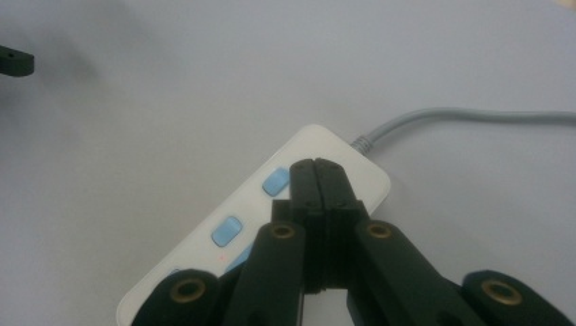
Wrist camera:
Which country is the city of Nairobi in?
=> Kenya.
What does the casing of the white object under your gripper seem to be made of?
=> It looks like plastic.
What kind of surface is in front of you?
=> It's a plain, smooth, light grey surface.
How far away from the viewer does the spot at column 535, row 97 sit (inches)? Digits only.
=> 9.3
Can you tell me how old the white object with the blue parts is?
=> No, I can't tell its age from a photo.
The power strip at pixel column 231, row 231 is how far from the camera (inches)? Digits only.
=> 6.9
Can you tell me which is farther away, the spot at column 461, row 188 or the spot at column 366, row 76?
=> spot at column 366, row 76
